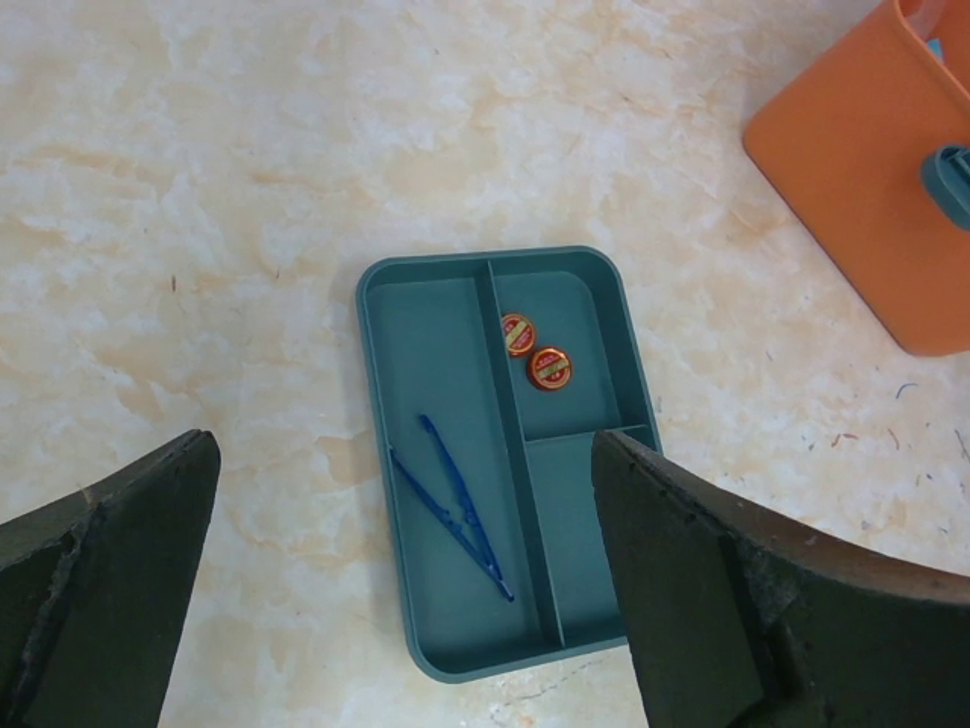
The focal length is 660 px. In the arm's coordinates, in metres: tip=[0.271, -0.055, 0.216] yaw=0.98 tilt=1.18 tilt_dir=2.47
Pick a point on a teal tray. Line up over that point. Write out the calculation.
Teal tray: pixel (500, 454)
Where the gripper would land: (325, 514)
Error right in the picture ≈ 0.096 m
Error up in the picture ≈ 0.035 m
Picture right, in the arm's axes = (cos(yaw), sin(yaw)) = (cos(0.98), sin(0.98)) = (0.557, 0.830)
Picture up, in the arm's axes = (-sin(yaw), cos(yaw)) = (-0.830, 0.557)
Move = error right × picture right + error up × picture up = 0.096 × (0.557, 0.830) + 0.035 × (-0.830, 0.557) = (0.024, 0.099) m
Goal = tip + move = (0.271, -0.055) + (0.024, 0.099) = (0.295, 0.044) m
Distance to move = √(0.024² + 0.099²) = 0.102 m
Lined up to begin with (within 0.02 m)? 0.102 ≥ 0.02, so no
